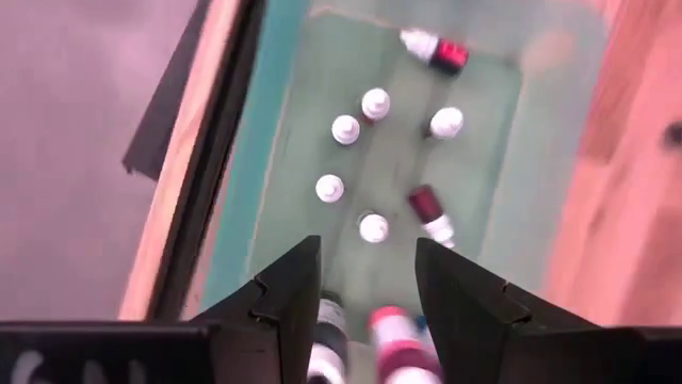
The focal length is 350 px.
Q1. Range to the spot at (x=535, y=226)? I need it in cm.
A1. ~26 centimetres.

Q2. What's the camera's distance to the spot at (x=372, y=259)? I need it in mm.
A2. ~258 millimetres.

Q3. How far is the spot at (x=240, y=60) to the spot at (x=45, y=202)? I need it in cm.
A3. ~118 centimetres.

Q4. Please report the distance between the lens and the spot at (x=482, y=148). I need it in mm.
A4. ~256 millimetres.

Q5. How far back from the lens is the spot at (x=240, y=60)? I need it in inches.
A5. ~9 inches.

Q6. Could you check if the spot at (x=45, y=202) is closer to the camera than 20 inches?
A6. No.

